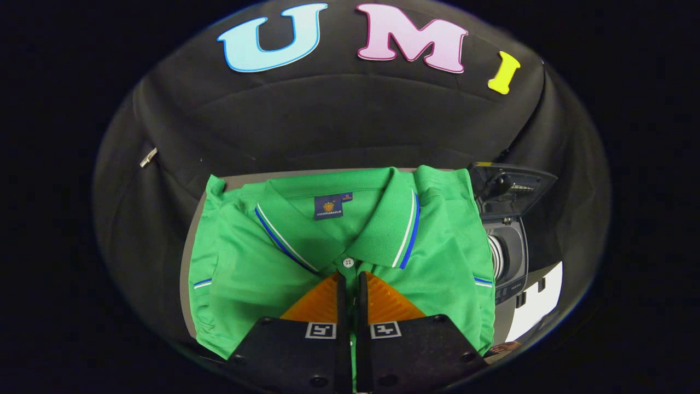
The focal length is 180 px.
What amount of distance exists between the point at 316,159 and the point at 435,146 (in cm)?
53.3

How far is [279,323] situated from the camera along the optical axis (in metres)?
0.063

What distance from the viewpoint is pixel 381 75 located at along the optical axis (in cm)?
40.6

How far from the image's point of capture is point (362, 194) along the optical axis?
19.5 centimetres

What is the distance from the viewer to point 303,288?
5.45 inches

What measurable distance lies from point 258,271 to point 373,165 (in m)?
0.743

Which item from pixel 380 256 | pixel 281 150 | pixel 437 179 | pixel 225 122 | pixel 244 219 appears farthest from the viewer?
pixel 281 150

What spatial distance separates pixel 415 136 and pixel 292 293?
2.417 ft

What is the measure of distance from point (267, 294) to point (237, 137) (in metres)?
0.662

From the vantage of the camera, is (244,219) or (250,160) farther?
(250,160)

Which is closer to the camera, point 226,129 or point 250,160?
point 226,129

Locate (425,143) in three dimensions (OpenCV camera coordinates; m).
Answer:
(0.319, -0.307, 0.701)

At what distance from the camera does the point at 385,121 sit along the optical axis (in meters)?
0.585

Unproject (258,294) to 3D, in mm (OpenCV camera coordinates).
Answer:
(-86, 94, 127)

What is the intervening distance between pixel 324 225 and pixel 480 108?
811 mm

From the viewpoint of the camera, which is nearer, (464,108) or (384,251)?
(384,251)

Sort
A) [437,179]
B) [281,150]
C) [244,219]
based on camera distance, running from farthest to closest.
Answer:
[281,150] > [437,179] > [244,219]

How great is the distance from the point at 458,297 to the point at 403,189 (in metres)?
0.142

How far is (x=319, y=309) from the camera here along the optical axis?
8.8cm

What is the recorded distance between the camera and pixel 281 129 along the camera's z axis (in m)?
0.555

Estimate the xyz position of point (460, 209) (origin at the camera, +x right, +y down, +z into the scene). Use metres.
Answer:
(0.131, 0.007, 0.192)

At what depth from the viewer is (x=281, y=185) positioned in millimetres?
193

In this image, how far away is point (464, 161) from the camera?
824 mm
